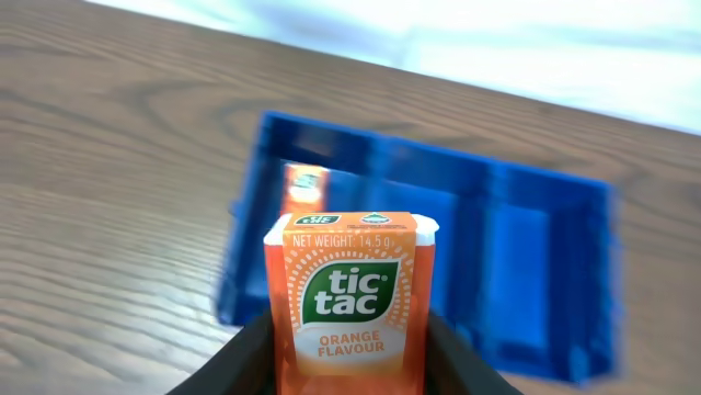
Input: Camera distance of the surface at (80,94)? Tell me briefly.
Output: The camera is separated from the surface at (80,94) by 35.3 cm.
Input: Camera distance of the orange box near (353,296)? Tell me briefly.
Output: The camera is separated from the orange box near (353,296) by 7.4 cm.
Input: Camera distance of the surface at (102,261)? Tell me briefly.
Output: The camera is separated from the surface at (102,261) by 31.4 cm.
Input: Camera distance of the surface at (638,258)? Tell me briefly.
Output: The camera is separated from the surface at (638,258) by 36.3 cm.
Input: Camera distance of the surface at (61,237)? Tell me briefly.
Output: The camera is separated from the surface at (61,237) by 31.5 cm.
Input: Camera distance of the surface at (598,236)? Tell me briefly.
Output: The camera is separated from the surface at (598,236) by 28.7 cm.
